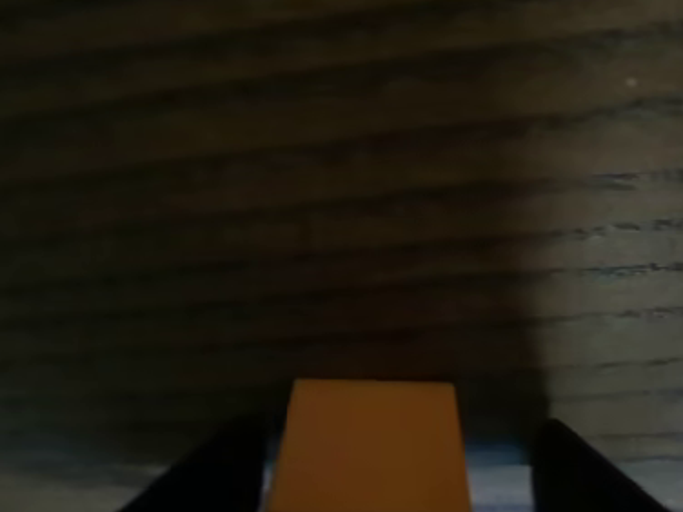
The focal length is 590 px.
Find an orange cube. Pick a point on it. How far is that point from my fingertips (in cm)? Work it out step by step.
Where the fingertips would meet: at (391, 453), depth ≈ 9.6 cm
Orange cube: at (369, 491), depth ≈ 7.3 cm
Ahead = object depth − fingertip depth = 7.3 − 9.6 = -2.3 cm
Right of the fingertips ≈ -0.3 cm
Down from the fingertips ≈ -0.4 cm
Total distance = √(ahead² + right² + down²) = √((-2.3)² + (-0.3)² + (-0.4)²) = 2.4 cm
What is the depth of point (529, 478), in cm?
10.2
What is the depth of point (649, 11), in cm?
7.2
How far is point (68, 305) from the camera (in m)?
0.088
